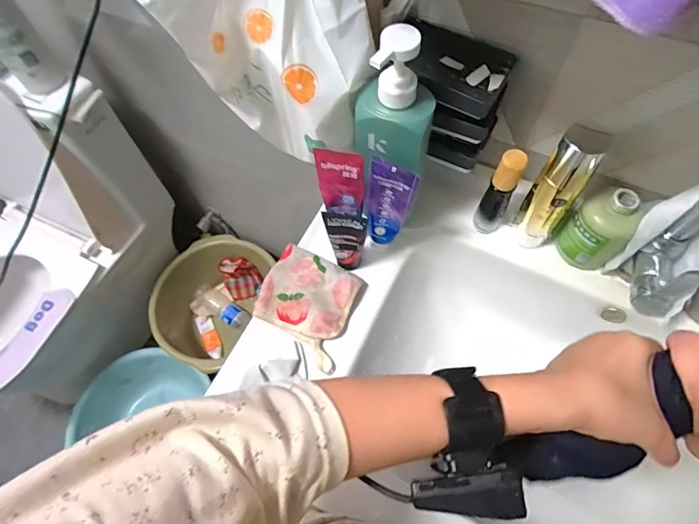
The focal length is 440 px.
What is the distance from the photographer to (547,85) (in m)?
0.489

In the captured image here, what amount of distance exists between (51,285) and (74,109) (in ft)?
1.927

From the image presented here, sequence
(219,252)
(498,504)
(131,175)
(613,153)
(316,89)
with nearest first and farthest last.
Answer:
(498,504)
(316,89)
(613,153)
(131,175)
(219,252)

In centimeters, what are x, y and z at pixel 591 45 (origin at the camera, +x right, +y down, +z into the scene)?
(23.7, -21.2, 43.2)

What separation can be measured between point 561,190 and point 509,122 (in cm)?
12.3

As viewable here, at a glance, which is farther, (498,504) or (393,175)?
(393,175)

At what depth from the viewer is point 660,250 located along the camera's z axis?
1.664 feet

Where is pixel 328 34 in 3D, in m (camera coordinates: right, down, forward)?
(-0.020, -0.209, 0.407)

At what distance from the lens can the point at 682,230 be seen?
0.483m

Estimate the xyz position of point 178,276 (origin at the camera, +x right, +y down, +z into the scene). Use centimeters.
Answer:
(-50.4, 4.3, 130.3)

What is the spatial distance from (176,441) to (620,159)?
1.873 ft

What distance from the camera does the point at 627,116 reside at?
471mm

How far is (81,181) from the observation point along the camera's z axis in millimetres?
989

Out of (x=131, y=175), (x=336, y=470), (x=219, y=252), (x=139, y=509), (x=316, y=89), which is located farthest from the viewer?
(x=219, y=252)

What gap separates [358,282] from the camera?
554 millimetres

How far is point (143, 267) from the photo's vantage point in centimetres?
124.4

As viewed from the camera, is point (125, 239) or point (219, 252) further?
point (219, 252)

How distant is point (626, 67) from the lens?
0.434 m

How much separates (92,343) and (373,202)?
1035mm

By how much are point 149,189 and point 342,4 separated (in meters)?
0.865

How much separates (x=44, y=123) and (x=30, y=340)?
1.590 feet

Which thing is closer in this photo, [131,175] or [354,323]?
[354,323]

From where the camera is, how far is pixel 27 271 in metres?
1.115
